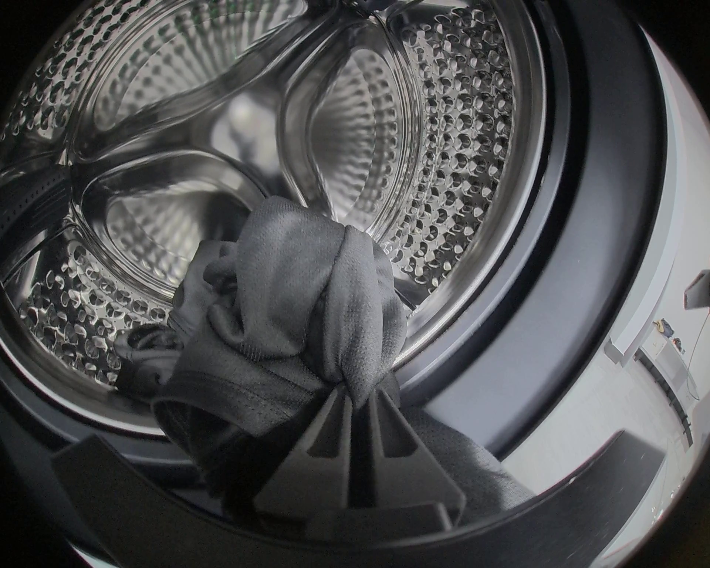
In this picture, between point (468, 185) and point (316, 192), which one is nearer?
point (468, 185)

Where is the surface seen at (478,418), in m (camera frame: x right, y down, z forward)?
(0.064, 0.069, 0.075)

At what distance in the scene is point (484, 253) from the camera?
106mm

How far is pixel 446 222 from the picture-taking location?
23.2 centimetres

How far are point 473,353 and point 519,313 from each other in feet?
0.114

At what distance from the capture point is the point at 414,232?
10.68 inches

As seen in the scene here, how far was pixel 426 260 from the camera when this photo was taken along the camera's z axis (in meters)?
0.251

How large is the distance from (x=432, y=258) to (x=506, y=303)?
159 millimetres

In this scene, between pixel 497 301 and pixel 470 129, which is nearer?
pixel 497 301

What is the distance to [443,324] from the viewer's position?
11.0 cm

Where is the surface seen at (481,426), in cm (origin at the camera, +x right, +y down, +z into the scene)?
(6.4, 7.3, 7.2)

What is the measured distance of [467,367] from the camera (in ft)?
0.312

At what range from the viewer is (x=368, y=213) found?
0.314 meters

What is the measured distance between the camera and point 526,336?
0.265 ft

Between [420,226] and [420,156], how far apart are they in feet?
0.370

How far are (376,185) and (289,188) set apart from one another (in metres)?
0.152

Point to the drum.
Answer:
(369, 126)
